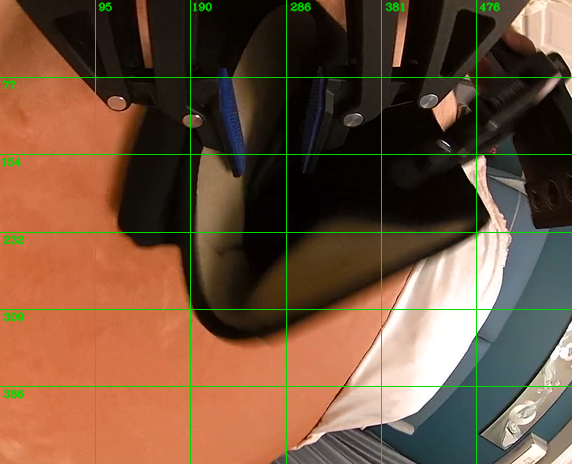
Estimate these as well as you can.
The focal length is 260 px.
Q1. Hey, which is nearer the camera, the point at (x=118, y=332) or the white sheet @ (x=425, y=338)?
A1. The point at (x=118, y=332)

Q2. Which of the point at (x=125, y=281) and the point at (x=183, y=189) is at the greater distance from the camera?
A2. The point at (x=125, y=281)

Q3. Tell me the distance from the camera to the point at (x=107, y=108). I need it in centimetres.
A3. 8.6 cm

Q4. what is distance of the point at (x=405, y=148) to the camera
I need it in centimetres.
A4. 11.0 cm

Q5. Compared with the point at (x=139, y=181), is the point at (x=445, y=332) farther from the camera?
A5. Yes

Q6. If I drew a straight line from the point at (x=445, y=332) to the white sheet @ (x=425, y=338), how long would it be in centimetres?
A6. 9.2 cm

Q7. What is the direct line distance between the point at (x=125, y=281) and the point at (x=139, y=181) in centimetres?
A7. 6.5 cm

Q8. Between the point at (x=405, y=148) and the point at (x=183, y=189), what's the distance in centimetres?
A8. 10.5 cm

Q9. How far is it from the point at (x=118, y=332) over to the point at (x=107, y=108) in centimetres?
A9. 13.7 cm

